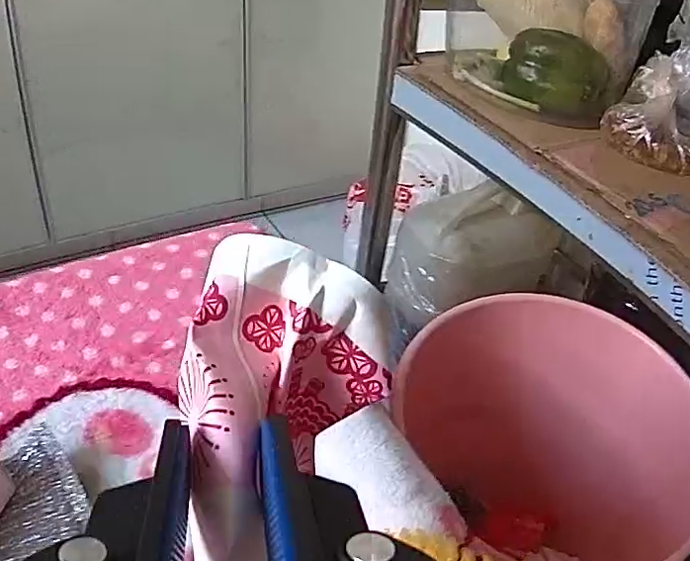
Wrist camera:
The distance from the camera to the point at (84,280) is 32.8 cm.
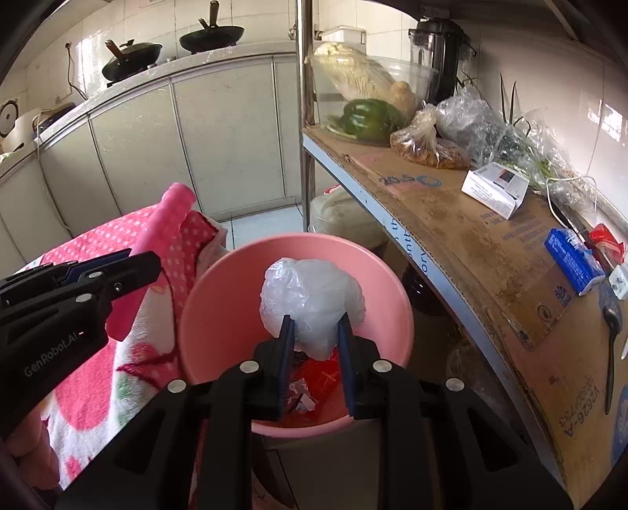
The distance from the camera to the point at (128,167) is 73.4 cm.
